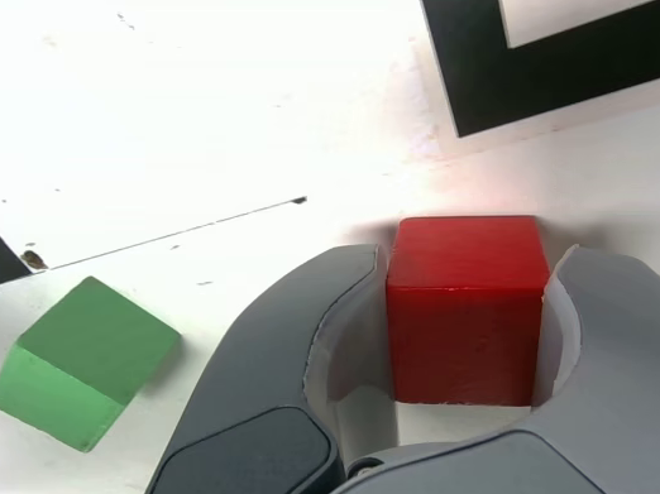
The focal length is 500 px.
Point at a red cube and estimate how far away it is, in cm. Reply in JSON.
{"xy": [465, 308], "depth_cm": 11.5}
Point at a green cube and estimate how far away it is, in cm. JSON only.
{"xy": [81, 359], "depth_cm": 16.5}
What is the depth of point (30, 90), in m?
0.147
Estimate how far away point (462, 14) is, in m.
0.121
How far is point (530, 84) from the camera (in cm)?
12.8
